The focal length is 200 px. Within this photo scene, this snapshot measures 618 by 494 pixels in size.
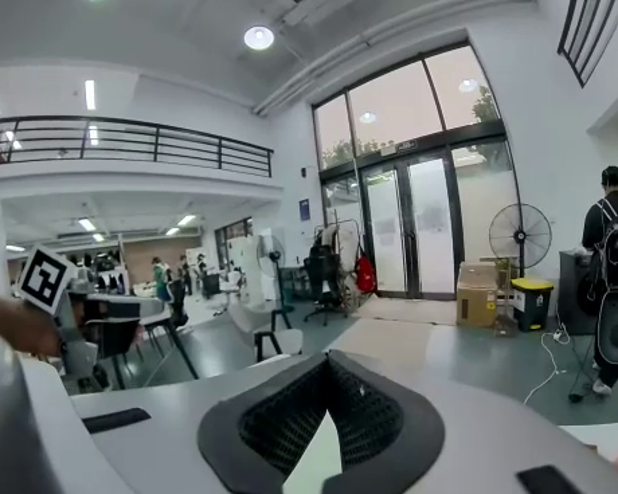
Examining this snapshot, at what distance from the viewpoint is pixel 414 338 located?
1.95 metres

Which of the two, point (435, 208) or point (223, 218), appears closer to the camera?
point (435, 208)

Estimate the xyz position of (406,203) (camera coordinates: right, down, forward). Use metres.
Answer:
(1.608, -0.741, 3.134)

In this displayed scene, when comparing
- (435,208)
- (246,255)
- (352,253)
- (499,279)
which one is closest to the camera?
(499,279)

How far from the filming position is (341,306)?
3288 mm

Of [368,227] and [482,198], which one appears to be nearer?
[482,198]

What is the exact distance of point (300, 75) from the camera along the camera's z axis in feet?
11.74

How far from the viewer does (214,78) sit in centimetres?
371.3

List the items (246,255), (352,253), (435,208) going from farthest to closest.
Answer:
(246,255) → (352,253) → (435,208)

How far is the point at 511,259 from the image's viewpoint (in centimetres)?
187.2

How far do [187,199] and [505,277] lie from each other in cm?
573.8

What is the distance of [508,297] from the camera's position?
5.781 ft

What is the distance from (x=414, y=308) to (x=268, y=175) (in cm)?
426.0

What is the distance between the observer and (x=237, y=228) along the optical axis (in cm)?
637.0

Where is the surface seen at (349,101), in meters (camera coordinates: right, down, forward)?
(0.794, -3.057, 3.709)

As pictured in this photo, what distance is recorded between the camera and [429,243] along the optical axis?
9.566ft

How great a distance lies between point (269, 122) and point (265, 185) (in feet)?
6.62

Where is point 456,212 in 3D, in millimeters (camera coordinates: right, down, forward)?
(2182, -535, 2588)

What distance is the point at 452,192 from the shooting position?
2.60 metres

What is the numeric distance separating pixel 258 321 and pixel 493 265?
2860 mm

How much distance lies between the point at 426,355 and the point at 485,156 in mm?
2845

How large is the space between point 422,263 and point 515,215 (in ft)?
5.14
